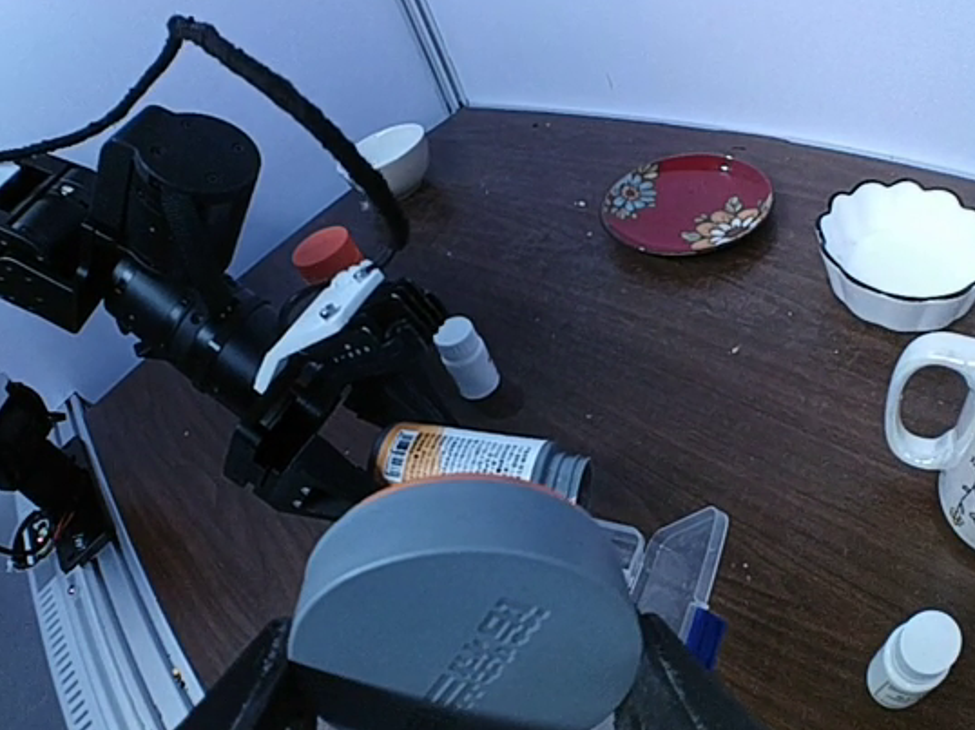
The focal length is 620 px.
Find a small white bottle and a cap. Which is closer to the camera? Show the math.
Small white bottle: pixel (914, 660), depth ≈ 17.0 cm
Cap: pixel (327, 252), depth ≈ 48.2 cm
Depths: 17.0 < 48.2
Answer: small white bottle
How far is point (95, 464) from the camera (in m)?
0.572
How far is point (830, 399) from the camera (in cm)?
33.8
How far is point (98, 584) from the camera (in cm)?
43.8
